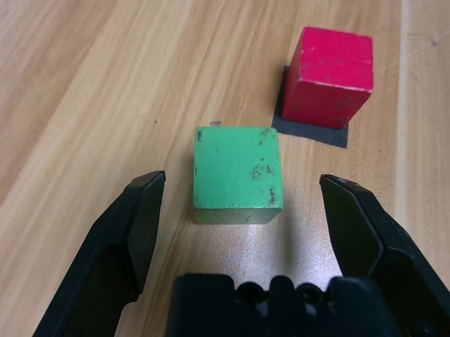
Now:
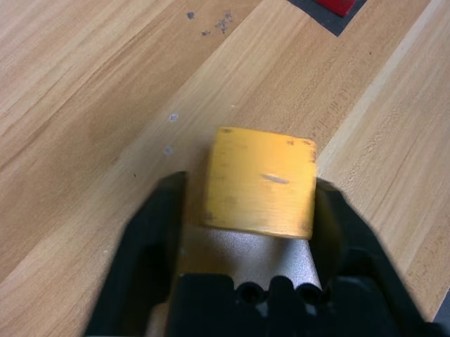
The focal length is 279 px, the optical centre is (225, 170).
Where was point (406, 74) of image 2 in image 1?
[417, 156]
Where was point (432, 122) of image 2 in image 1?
out of view
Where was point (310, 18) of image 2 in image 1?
[315, 142]
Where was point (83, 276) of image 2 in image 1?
out of view
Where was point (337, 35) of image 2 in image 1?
[345, 147]
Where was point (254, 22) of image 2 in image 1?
hidden
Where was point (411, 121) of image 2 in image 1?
[448, 198]
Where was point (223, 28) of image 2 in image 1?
hidden
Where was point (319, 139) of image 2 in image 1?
hidden
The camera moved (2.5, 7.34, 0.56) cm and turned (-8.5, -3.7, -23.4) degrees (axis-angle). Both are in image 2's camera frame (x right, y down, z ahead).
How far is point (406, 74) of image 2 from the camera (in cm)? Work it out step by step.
In image 1: (417, 156)
Lens distortion: small
With the camera's turn undone = (417, 156) rotated by (8.5, 3.7, 23.4) degrees = (441, 199)
Disparity in y = 199 - 74 = 125 px
Pixels from centre = 199 - 170 = 29 px
Depth = (focal length · move down - pixels from centre · move ahead) / disparity = (279 · 7.34 - 29 · 0.56) / 125 = (2047.86 - 16.24) / 125 = 2031.62 / 125 = 16.3 cm
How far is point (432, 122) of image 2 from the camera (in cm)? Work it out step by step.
In image 1: out of view, so can't triangulate
Estimated depth ≈ 15.4 cm
